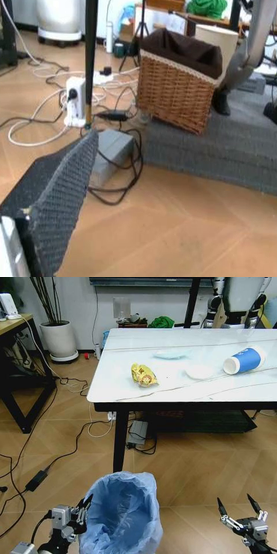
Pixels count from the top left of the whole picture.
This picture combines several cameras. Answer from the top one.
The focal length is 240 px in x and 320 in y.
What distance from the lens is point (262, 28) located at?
0.870 meters

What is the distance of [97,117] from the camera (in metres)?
1.273

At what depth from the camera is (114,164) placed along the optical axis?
34.85 inches

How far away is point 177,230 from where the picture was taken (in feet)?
2.362

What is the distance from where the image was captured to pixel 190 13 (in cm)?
215.4

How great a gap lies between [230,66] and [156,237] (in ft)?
2.193

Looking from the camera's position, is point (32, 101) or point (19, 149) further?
point (32, 101)

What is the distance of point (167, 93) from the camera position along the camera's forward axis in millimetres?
936

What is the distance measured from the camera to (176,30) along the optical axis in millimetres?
2165

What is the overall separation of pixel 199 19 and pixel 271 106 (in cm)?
116.8

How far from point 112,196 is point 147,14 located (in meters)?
1.700

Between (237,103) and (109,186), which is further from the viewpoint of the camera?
(237,103)

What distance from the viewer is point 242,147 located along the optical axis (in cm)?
88.2

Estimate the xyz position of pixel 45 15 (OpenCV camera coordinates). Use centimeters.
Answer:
(-81.8, -82.3, 228.8)

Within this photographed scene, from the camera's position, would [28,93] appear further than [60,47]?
No

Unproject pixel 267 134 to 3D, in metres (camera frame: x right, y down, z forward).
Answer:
(0.578, -0.014, 1.000)

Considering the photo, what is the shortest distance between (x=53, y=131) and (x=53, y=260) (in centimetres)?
110.4

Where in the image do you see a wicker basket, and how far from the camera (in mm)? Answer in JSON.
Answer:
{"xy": [179, 87], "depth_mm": 913}
